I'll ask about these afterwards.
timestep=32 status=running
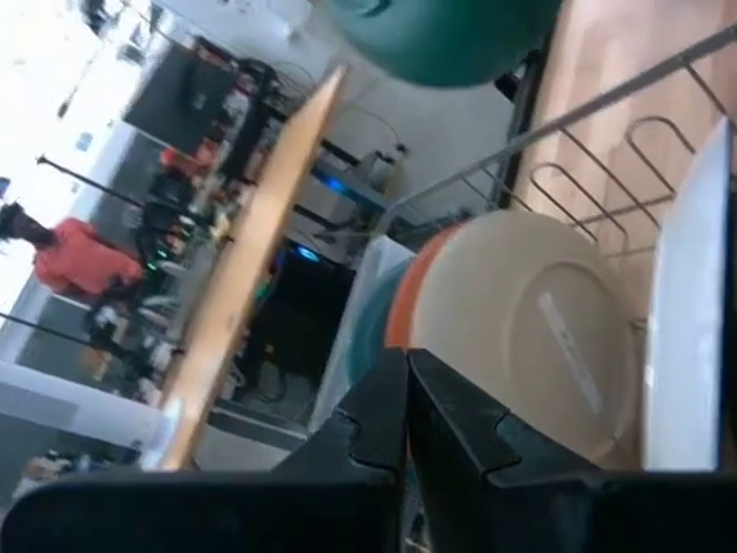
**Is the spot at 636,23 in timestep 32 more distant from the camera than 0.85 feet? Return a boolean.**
True

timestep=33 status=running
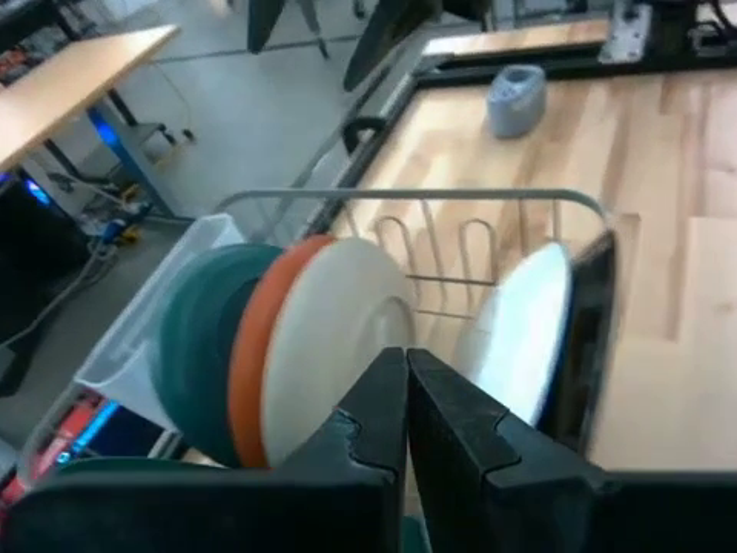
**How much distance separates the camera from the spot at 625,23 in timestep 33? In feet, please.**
2.3

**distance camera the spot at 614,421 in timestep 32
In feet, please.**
1.0

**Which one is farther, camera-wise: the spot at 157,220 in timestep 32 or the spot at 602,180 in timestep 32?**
spot at 157,220 in timestep 32

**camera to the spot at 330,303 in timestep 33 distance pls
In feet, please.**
1.0

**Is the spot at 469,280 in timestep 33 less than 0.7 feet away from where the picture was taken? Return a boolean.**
False

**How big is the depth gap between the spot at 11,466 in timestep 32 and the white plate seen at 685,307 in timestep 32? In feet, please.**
13.6

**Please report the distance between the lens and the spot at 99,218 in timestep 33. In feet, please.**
8.4

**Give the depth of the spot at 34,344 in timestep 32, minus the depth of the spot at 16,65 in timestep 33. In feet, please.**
3.4

